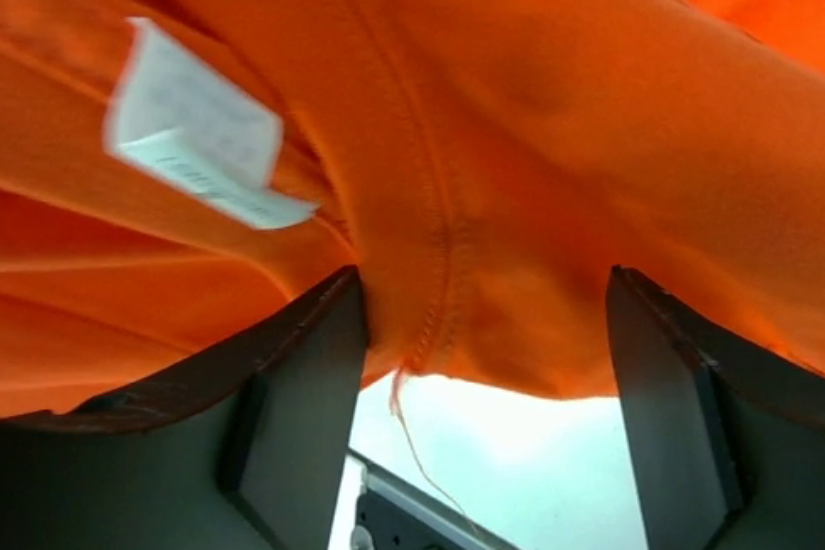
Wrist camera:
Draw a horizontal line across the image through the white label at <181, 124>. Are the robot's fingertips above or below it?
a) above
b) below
b
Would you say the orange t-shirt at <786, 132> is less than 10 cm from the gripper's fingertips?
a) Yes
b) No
a
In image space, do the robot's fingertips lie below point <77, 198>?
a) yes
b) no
a
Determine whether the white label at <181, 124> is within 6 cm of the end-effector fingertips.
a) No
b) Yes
a
